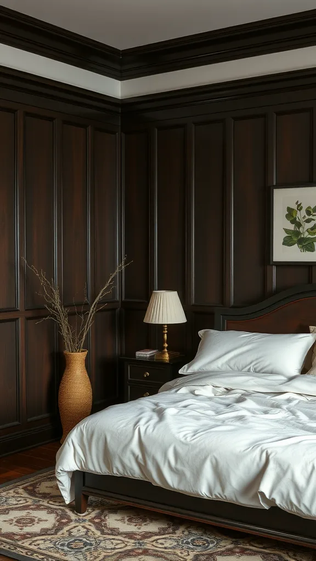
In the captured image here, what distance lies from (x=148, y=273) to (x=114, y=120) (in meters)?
1.39

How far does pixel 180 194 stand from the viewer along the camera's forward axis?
17.8 feet

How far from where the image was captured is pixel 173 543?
10.3ft

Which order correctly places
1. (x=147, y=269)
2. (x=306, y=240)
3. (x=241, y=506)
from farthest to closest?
(x=147, y=269), (x=306, y=240), (x=241, y=506)

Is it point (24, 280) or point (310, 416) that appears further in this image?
point (24, 280)

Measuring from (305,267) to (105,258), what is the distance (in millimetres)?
1766

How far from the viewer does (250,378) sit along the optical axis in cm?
406

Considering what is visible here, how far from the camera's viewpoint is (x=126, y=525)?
3326 millimetres

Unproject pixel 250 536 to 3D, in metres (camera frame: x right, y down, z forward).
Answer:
(0.46, 1.27, 3.20)

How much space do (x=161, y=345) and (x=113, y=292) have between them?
64 cm

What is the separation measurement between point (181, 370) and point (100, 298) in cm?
127

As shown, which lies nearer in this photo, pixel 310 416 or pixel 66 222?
pixel 310 416

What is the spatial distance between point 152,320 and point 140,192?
4.20 feet

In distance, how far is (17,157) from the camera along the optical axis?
15.4ft

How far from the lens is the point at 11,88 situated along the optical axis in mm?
4629

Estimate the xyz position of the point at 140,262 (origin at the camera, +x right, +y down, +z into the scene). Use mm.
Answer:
(-158, -158, 5676)

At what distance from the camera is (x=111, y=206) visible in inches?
223

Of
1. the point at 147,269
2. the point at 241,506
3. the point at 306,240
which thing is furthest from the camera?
the point at 147,269

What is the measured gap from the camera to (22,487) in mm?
3926

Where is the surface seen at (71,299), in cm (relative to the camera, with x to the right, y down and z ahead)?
(-71, 16, 523)

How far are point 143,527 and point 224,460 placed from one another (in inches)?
27.0

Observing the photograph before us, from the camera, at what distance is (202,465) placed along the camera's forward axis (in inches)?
118
